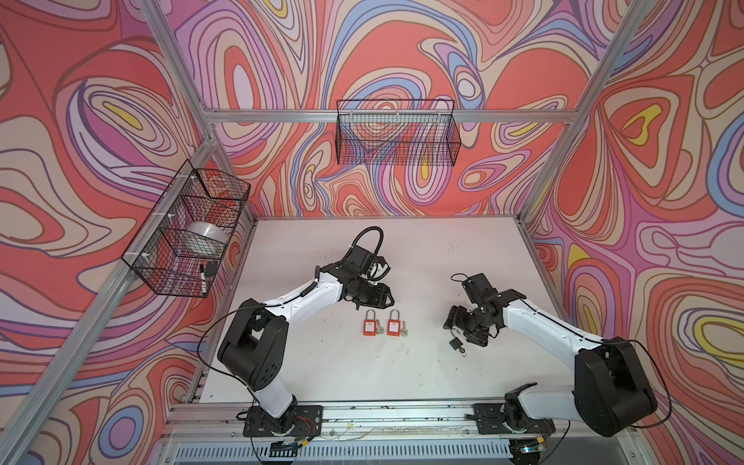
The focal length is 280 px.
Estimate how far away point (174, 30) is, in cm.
75.3
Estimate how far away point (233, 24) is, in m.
0.75
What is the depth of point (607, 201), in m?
0.82
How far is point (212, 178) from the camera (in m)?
0.96
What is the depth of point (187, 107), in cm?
85.9
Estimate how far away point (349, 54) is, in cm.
82.1
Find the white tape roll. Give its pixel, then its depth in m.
(200, 238), 0.704 m
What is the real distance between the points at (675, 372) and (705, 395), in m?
0.06
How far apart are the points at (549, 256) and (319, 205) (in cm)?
95.3
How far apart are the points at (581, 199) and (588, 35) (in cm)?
46.1
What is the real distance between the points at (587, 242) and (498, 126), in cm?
48.2
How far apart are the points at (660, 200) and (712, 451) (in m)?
0.53
